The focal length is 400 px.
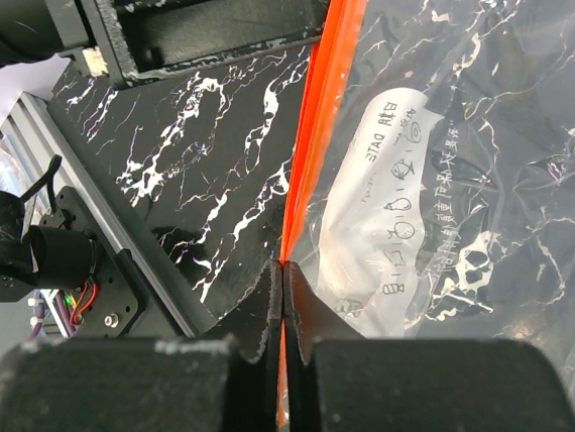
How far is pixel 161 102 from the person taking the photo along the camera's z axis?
426 mm

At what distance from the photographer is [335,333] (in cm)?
8.1

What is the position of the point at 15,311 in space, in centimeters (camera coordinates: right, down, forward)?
(-33.6, 11.8, 48.2)

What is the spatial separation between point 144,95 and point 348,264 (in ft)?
1.002

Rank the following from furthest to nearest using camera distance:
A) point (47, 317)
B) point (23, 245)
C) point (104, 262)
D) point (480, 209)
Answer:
point (47, 317)
point (104, 262)
point (23, 245)
point (480, 209)

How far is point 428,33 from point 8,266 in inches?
14.92

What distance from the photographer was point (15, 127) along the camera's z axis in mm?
562

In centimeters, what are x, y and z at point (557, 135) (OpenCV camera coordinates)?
(17.1, -5.1, 24.8)

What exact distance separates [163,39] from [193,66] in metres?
0.013

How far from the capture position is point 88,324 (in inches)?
16.00

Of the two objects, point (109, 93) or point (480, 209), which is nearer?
point (480, 209)

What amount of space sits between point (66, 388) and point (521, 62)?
31.5 centimetres

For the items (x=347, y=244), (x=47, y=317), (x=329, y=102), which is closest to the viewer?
(x=329, y=102)

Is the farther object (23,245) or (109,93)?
(109,93)

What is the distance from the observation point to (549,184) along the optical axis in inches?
9.65

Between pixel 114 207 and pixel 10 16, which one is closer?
pixel 10 16

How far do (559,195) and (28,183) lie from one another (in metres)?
0.581

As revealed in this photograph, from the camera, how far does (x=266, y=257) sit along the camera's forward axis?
331 mm

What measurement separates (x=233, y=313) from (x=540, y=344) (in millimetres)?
220

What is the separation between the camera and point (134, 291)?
0.385 meters

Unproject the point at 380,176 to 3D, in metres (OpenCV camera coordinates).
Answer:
(0.069, -0.030, 0.294)

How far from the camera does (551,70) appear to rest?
0.256m

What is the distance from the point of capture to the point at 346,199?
30.4 centimetres
